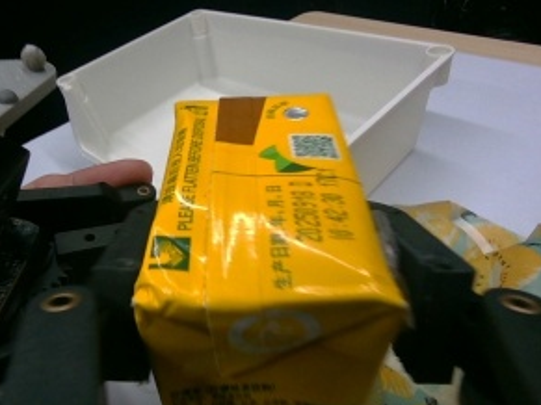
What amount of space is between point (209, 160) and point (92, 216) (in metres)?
0.068

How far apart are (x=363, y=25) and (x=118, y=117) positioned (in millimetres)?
388

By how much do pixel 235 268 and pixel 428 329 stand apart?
0.039 m

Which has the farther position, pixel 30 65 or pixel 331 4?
pixel 331 4

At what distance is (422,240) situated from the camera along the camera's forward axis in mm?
86

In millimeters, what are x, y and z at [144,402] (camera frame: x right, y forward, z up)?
(-70, 217, -111)

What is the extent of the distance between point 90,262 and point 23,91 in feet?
0.194

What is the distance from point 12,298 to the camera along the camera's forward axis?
9.9cm

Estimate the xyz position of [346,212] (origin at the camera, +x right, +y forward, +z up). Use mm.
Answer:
(13, 74, -2)

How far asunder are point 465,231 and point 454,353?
18.4cm

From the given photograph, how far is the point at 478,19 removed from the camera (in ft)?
5.915

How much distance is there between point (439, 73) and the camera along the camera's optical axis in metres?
0.303

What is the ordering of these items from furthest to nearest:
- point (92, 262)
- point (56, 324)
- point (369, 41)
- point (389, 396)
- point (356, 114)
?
1. point (356, 114)
2. point (369, 41)
3. point (389, 396)
4. point (92, 262)
5. point (56, 324)

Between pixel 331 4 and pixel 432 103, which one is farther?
pixel 331 4

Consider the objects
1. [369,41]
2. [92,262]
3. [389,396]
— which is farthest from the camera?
[369,41]

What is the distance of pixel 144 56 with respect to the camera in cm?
42.1

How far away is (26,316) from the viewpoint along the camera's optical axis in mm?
60

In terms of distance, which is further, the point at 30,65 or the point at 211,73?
the point at 211,73

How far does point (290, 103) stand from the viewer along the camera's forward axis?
10.5 cm

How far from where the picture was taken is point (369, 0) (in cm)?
154.8

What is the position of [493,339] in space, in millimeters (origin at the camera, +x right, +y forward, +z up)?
(34, 66, -21)

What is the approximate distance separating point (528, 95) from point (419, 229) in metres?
0.371

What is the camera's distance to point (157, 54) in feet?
1.420
